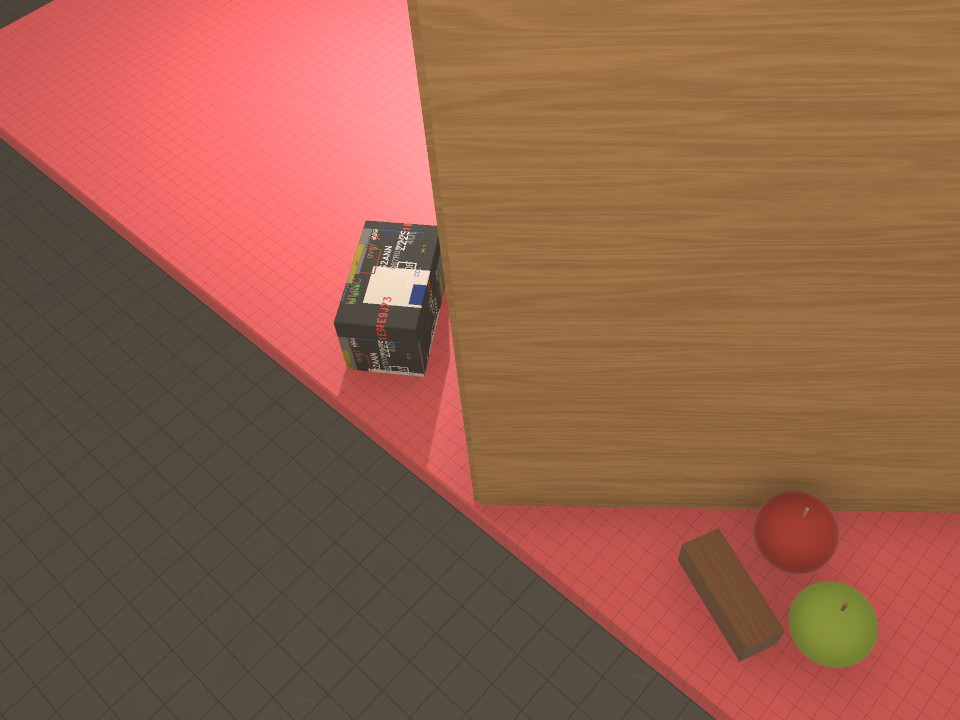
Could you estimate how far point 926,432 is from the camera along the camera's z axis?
656mm

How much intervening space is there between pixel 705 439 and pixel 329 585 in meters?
0.979

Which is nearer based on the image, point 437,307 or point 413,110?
point 437,307

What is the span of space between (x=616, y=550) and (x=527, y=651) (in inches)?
29.30

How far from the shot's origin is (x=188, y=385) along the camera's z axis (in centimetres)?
176.3

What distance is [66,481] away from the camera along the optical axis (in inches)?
65.15

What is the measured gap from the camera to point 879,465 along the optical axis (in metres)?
0.696

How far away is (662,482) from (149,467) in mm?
1187

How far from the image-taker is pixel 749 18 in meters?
0.398

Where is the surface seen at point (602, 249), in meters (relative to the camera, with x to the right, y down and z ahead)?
(0.068, -0.062, 0.519)

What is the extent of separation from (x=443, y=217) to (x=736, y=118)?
0.529 ft

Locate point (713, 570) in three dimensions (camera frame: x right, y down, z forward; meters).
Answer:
(0.176, 0.159, 0.703)

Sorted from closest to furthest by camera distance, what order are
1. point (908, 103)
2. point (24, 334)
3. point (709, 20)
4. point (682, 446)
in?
point (709, 20) → point (908, 103) → point (682, 446) → point (24, 334)

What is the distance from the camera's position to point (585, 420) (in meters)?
0.664

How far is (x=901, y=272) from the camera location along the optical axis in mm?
523

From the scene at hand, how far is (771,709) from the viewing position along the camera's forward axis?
0.670 meters

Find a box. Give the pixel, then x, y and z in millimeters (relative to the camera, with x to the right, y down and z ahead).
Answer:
(391, 299), at (-78, -53, 822)

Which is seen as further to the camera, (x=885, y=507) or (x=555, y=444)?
(x=885, y=507)
